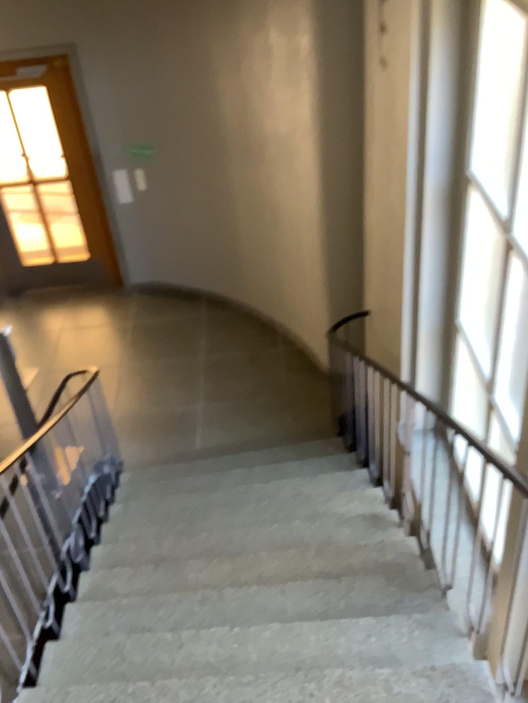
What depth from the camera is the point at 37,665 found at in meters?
2.80

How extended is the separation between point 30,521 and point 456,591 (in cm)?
172

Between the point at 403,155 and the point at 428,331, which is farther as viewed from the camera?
the point at 428,331

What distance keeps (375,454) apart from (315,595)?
1.27 meters

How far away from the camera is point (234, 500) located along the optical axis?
447cm

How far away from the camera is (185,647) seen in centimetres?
287

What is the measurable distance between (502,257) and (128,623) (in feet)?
8.21

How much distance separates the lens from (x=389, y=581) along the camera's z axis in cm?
331

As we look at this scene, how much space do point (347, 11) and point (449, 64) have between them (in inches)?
49.0

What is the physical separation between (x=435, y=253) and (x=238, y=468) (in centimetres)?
197

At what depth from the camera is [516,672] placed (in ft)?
9.67

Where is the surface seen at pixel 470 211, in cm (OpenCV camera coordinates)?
(105, -71, 386)

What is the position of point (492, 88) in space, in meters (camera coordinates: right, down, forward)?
(1.02, -1.18, 3.43)

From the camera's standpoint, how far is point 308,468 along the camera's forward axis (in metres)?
4.89

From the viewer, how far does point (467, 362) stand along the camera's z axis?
4.19 metres

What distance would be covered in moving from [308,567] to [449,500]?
0.80m

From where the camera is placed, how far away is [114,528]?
13.8 feet

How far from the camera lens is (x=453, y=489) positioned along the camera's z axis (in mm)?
3044

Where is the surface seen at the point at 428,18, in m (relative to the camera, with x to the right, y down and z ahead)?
(0.71, -1.43, 3.27)
